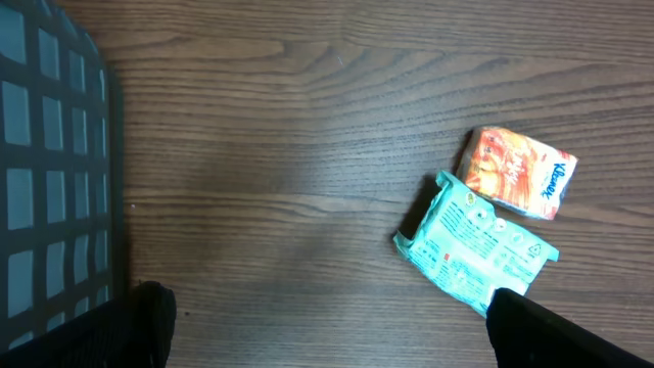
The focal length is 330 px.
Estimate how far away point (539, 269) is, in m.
0.252
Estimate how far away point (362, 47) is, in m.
0.269
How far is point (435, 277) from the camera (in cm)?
24.5
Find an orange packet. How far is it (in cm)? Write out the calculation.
Pixel: (516, 170)
Endpoints: (465, 151), (565, 191)
Span in pixels = √((565 − 465)² + (191 − 151)²) = 108 px
Actual span ≈ 8.1 cm
Depth = focal length × actual span ÷ span in pixels = 330 × 8.1 ÷ 108 = 24.8 cm
